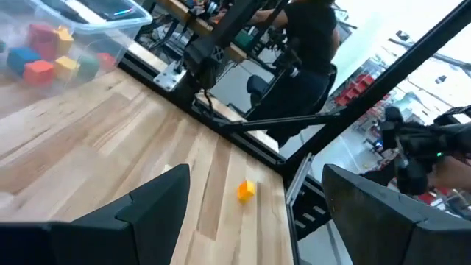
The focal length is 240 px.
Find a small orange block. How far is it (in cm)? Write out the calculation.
Pixel: (246, 191)
Edge pixels: (238, 198), (253, 183)
Apparent size = √((253 - 238)² + (198 - 183)²) = 21 px
Physical size ≈ 4.4 cm
Distance from the camera = focal length · physical size / apparent size = 240 · 4.4 / 21 = 50.3 cm
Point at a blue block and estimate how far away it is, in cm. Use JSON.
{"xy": [22, 55], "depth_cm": 35.0}
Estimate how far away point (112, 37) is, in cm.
41.9
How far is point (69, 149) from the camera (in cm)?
35.0
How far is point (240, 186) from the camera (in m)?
0.529
